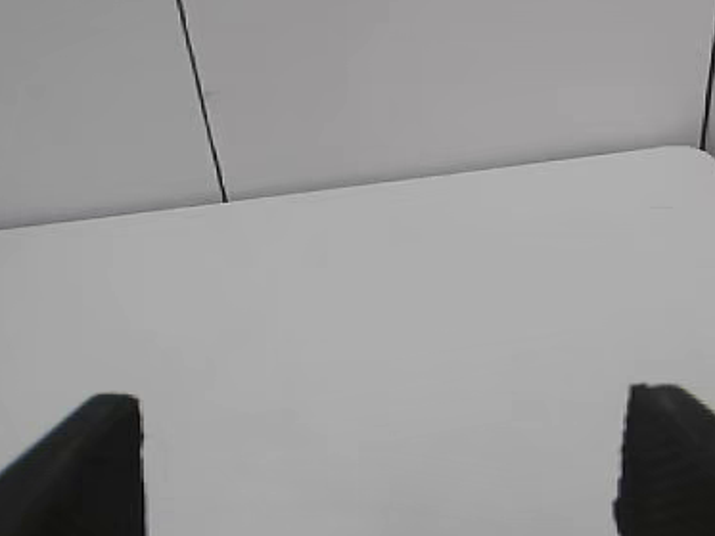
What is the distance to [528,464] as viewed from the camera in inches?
19.00

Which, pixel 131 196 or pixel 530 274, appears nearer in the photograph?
pixel 530 274

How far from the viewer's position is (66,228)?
0.718m

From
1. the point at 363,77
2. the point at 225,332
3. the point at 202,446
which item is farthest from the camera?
the point at 363,77

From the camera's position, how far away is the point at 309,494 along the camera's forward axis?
19.13 inches

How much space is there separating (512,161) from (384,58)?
13.5 cm

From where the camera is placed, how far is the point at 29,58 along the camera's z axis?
0.667m

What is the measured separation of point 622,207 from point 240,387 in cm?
29.2

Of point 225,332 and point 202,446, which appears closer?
point 202,446

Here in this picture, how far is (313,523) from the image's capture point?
47.1 centimetres

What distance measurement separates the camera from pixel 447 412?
51.8 centimetres

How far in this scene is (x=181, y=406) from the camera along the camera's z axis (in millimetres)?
549

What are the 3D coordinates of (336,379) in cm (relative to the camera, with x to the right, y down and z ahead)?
(-1.2, 6.6, 55.0)

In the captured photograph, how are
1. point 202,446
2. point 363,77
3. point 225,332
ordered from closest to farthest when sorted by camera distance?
point 202,446 < point 225,332 < point 363,77

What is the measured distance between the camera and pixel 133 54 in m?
0.666

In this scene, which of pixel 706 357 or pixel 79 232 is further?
pixel 79 232

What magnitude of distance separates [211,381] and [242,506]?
3.83 inches

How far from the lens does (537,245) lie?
62.8 cm

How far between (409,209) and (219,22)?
0.186 m

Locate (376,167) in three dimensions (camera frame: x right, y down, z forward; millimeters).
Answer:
(15, -78, 730)

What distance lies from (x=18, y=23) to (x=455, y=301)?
0.351 meters

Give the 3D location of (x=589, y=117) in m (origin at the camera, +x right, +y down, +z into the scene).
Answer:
(0.176, -0.114, 0.706)

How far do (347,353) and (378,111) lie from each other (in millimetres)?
216
